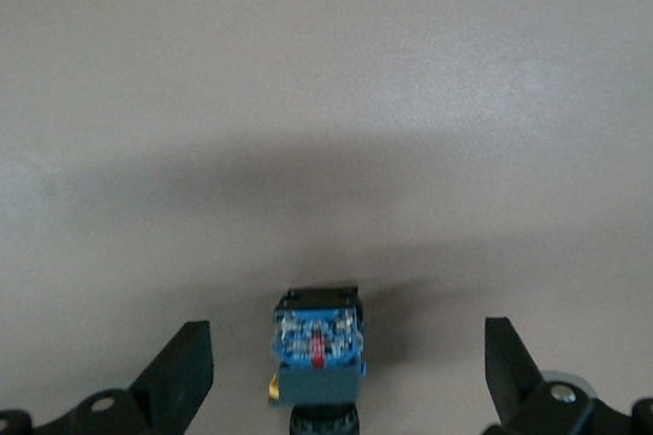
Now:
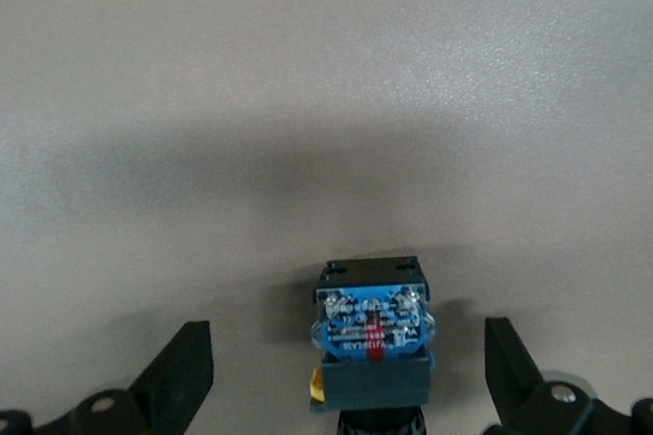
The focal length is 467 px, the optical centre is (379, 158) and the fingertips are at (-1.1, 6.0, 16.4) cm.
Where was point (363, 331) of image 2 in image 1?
[309, 345]
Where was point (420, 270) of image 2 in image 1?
[357, 299]
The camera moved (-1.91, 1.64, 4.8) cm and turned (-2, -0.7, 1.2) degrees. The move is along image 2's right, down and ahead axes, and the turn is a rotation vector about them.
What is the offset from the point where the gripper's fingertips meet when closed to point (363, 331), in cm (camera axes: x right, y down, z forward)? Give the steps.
Same point in image 1: (309, 345)
Lens distortion: small
With the camera's turn undone = (309, 345) rotated by (2, 0.7, -1.2) degrees = (319, 327)
Disparity in x = 319 − 363 = -44 px
Pixels from centre = 319 − 379 = -60 px
Depth = (focal length × move right − pixels from centre × move ahead) ÷ disparity = (467 × (-1.91) − (-60) × 4.8) ÷ (-44) = (-891.97 − (-288)) ÷ (-44) = -603.97 ÷ (-44) = 13.7 cm
Right of the camera = (x − centre x) × depth ÷ focal length = (363 − 379) × 13.7 ÷ 467 = -0.5 cm
Down from the camera = (y − centre y) × depth ÷ focal length = (331 − 158) × 13.7 ÷ 467 = 5.1 cm
Offset = (right, down, depth) − fingertips = (-0.5, 5.1, 13.7) − (-1.1, 6.0, 16.4) = (0.6, -0.9, -2.7) cm
Between the fingers? maybe
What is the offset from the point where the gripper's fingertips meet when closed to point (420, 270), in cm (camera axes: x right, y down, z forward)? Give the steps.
Same point in image 1: (357, 299)
Lens distortion: small
With the camera's turn undone = (357, 299) rotated by (2, 0.7, -1.2) degrees = (366, 282)
Disparity in x = 366 − 420 = -54 px
Pixels from centre = 366 − 379 = -13 px
Depth = (focal length × move right − pixels from centre × move ahead) ÷ disparity = (467 × (-1.91) − (-13) × 4.8) ÷ (-54) = (-891.97 − (-62.4)) ÷ (-54) = -829.57 ÷ (-54) = 15.4 cm
Right of the camera = (x − centre x) × depth ÷ focal length = (420 − 379) × 15.4 ÷ 467 = 1.4 cm
Down from the camera = (y − centre y) × depth ÷ focal length = (270 − 158) × 15.4 ÷ 467 = 3.7 cm
Offset = (right, down, depth) − fingertips = (1.4, 3.7, 15.4) − (-1.1, 6.0, 16.4) = (2.5, -2.3, -1.0) cm
Between the fingers? no
